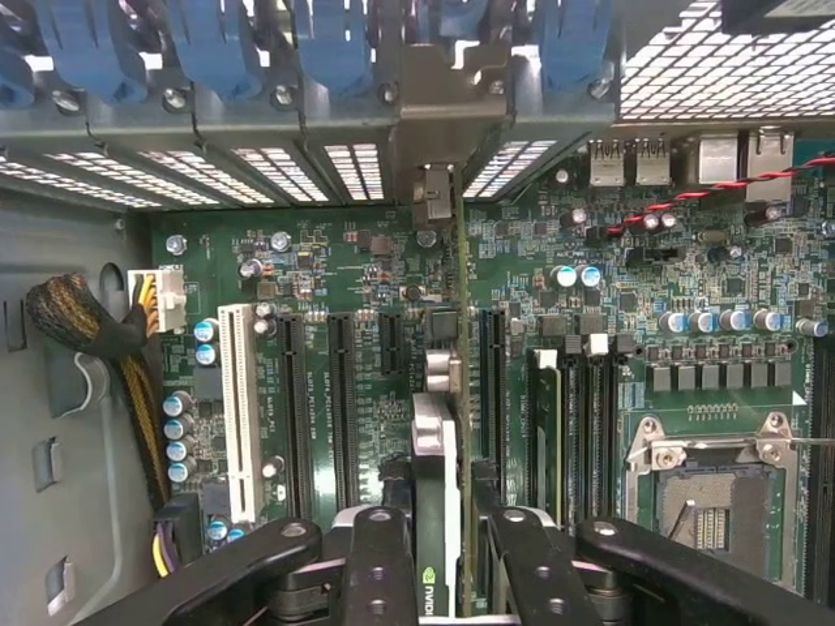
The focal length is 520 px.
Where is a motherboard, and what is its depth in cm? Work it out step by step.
Pixel: (639, 374)
Edge pixels: (162, 338), (813, 381)
Span in the image = √((813 − 162)² + (381 − 338)²) = 652 px
Physical span ≈ 27.5 cm
Distance = focal length × physical span / span in the image = 520 × 27.5 / 652 = 21.9 cm
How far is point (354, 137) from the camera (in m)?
0.107
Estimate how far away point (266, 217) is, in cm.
20.6
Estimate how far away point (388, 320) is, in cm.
20.7
